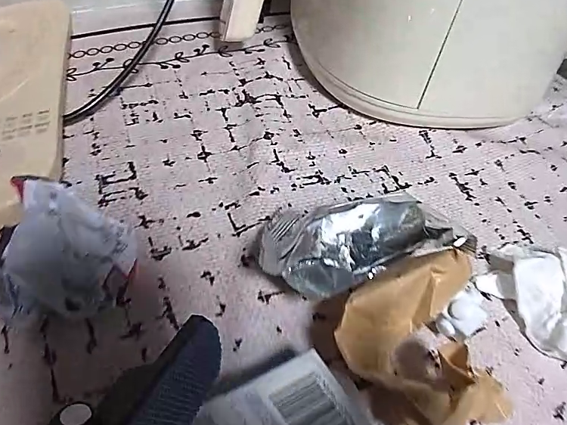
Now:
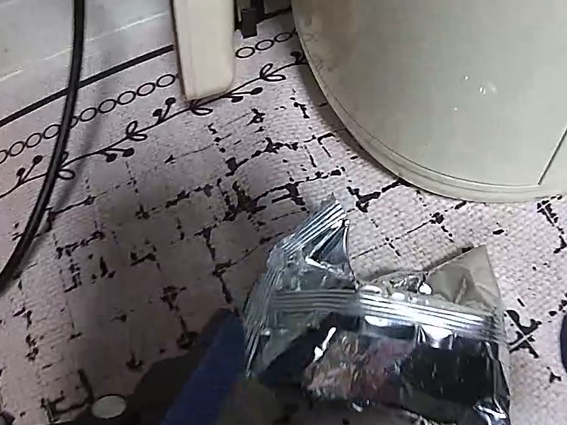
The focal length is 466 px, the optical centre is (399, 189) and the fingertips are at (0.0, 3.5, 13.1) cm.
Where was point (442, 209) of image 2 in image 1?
[362, 123]
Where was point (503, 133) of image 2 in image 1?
[396, 71]
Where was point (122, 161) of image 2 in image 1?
[172, 70]
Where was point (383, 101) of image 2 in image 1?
[336, 54]
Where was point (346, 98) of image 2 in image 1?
[317, 51]
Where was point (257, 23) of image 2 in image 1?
[264, 17]
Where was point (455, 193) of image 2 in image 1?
[369, 111]
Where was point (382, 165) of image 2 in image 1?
[330, 94]
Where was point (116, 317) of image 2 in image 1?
[160, 140]
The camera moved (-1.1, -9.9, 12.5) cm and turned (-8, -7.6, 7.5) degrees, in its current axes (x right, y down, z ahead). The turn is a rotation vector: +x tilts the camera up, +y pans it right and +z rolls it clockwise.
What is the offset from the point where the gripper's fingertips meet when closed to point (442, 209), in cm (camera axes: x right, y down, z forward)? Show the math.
Same point in image 1: (362, 123)
Lens distortion: small
With the camera's turn undone = (362, 123) rotated by (8, 7.6, -7.5) degrees = (411, 57)
Parallax in y = 57 - 209 = -152 px
Pixels from centre = 57 - 189 = -132 px
Depth = (focal length × move down - pixels from centre × move ahead) / parallax = (466 × (-9.9) - (-132) × 12.5) / (-152) = (-4613.4 - (-1650)) / (-152) = -2963.4 / (-152) = 19.5 cm
Right of the camera = (x - centre x) × depth / focal length = (442 - 399) × 19.5 / 466 = 1.8 cm
Down from the camera = (y - centre y) × depth / focal length = (209 - 189) × 19.5 / 466 = 0.8 cm
Offset = (right, down, depth) - fingertips = (1.8, 0.8, 19.5) - (0.0, 3.5, 13.1) = (1.8, -2.7, 6.4) cm
If I closed now, would that point be between the fingertips? no
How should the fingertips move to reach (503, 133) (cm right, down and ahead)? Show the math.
Same point in image 1: (396, 71)
Lens distortion: small
With the camera's turn undone = (396, 71) rotated by (8, 7.6, -7.5) degrees = (439, -5)
Parallax in y = -5 - 133 = -138 px
Pixels from centre = -5 - 189 = -194 px
Depth = (focal length × move down - pixels from centre × move ahead) / parallax = (466 × (-9.9) - (-194) × 12.5) / (-138) = (-4613.4 - (-2425)) / (-138) = -2188.4 / (-138) = 15.9 cm
Right of the camera = (x - centre x) × depth / focal length = (503 - 399) × 15.9 / 466 = 3.5 cm
Down from the camera = (y - centre y) × depth / focal length = (133 - 189) × 15.9 / 466 = -1.9 cm
Offset = (right, down, depth) - fingertips = (3.5, -1.9, 15.9) - (0.0, 3.5, 13.1) = (3.5, -5.4, 2.8) cm
If I closed now, would that point be between the fingertips? no
